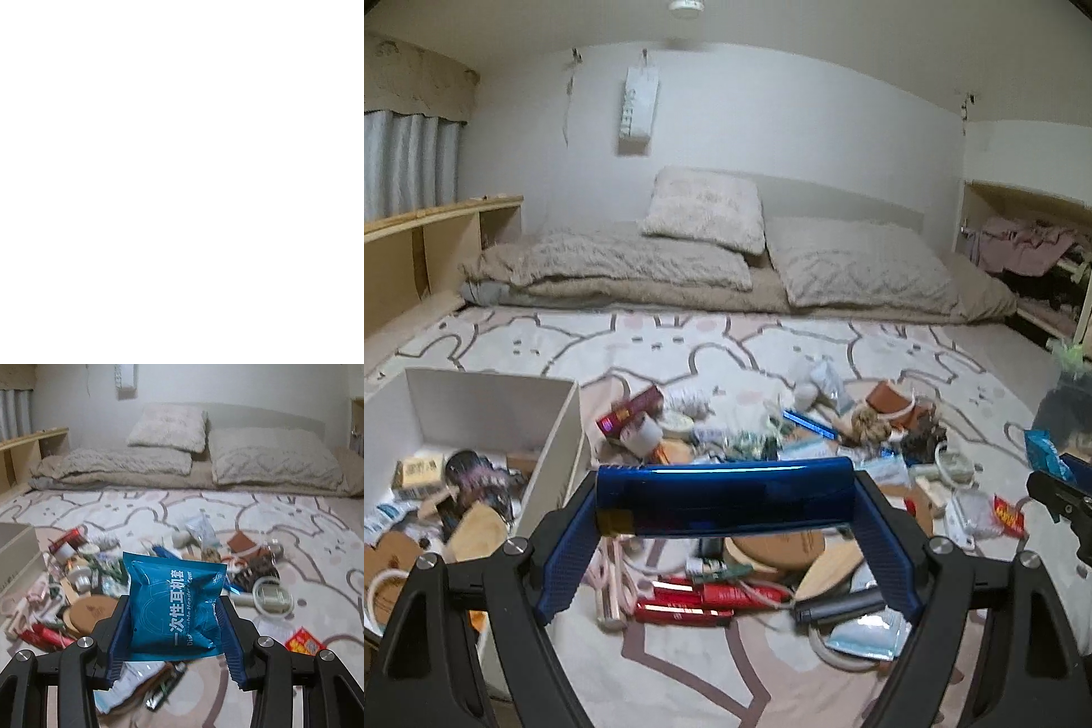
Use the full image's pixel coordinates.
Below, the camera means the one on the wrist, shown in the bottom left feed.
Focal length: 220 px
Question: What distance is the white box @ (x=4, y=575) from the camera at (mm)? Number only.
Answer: 305

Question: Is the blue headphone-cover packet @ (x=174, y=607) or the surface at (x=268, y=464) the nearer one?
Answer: blue headphone-cover packet @ (x=174, y=607)

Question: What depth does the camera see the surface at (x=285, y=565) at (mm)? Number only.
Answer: 446

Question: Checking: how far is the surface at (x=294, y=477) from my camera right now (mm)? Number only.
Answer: 829

